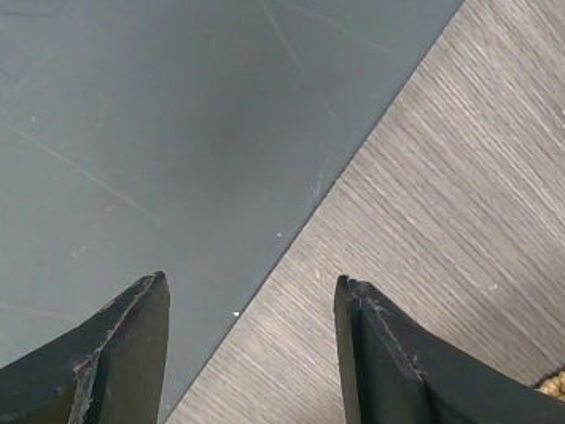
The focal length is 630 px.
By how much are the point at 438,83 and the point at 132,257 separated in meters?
0.156

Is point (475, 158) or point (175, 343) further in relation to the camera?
point (475, 158)

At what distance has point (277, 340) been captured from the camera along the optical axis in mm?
308

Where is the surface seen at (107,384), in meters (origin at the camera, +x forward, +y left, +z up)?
(0.090, 0.025, -0.025)

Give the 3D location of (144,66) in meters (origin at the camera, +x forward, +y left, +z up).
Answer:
(0.223, 0.050, 0.052)

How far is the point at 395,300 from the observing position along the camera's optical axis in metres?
0.311

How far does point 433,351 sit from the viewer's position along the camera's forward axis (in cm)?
9.8

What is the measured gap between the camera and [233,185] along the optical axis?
0.782 ft

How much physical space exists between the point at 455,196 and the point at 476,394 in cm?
23.1

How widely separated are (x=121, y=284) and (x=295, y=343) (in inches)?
4.06

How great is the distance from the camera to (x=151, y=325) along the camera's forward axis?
0.123 meters

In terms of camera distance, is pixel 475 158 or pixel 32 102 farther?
pixel 475 158

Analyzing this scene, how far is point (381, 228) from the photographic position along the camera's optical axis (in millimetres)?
300

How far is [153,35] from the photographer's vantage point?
22.0 centimetres

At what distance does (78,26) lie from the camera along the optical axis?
0.216 meters

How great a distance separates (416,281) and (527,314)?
0.065m

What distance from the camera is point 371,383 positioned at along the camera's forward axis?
117 mm

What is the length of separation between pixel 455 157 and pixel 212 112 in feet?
0.415

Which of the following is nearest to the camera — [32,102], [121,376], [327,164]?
[121,376]

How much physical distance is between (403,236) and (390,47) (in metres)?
0.103

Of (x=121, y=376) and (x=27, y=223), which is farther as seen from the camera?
(x=27, y=223)

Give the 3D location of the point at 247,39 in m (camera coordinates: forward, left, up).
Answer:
(0.225, 0.013, 0.062)

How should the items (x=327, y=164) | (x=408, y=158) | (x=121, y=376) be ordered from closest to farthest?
(x=121, y=376) < (x=327, y=164) < (x=408, y=158)
